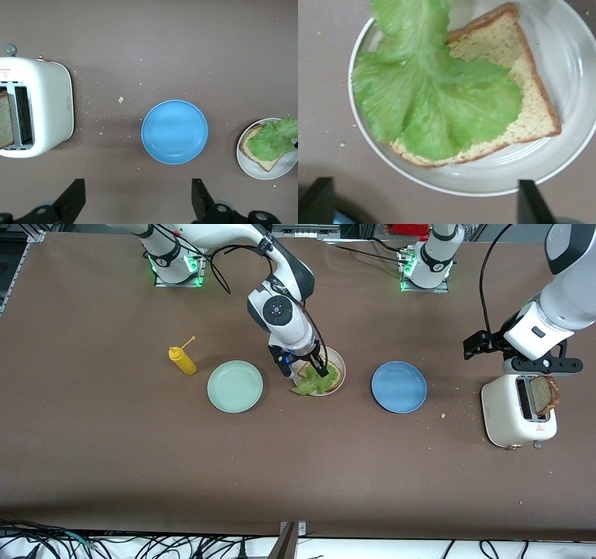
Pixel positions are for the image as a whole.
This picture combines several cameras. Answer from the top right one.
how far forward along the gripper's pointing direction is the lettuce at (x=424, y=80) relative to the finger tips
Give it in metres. Close to 0.056 metres.
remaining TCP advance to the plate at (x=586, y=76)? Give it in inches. About 3.6 inches, forward only.
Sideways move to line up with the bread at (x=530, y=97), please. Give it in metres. Approximately 0.074 metres to the right.
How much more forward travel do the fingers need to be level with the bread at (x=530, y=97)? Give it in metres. Looks like 0.096 metres.
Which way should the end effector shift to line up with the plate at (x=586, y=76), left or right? Right, that's it.
